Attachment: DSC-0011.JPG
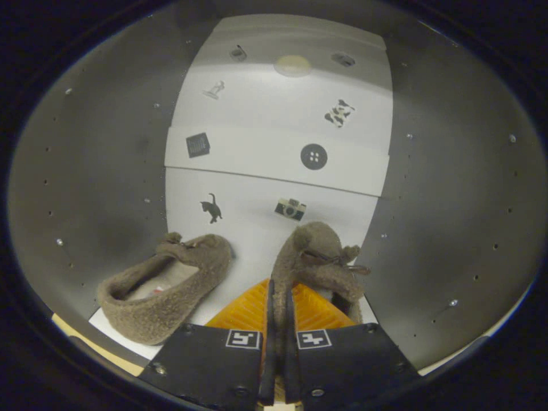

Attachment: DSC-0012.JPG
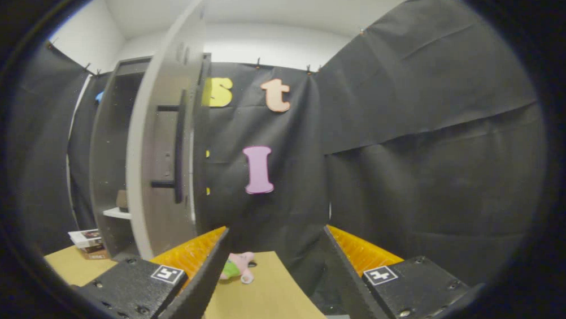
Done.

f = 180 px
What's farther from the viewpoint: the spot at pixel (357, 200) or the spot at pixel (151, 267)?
The spot at pixel (357, 200), by depth.
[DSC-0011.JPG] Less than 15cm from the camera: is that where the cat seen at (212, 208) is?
no
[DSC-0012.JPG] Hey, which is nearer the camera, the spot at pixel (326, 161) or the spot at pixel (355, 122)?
Looks like the spot at pixel (355, 122).
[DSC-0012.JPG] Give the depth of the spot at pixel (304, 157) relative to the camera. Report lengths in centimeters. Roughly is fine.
About 112cm from the camera.
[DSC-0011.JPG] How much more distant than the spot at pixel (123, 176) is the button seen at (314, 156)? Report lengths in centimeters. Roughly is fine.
Something like 7cm.
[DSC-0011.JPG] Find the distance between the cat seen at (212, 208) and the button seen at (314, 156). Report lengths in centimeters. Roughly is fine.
Approximately 17cm.
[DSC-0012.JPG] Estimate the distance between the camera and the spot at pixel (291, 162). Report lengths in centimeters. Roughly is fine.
That's 111cm.
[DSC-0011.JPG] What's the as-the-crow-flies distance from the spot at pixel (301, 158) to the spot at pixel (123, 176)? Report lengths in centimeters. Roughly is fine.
Estimated: 23cm.
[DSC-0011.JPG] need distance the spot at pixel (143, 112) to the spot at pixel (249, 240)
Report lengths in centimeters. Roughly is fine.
It's about 27cm.
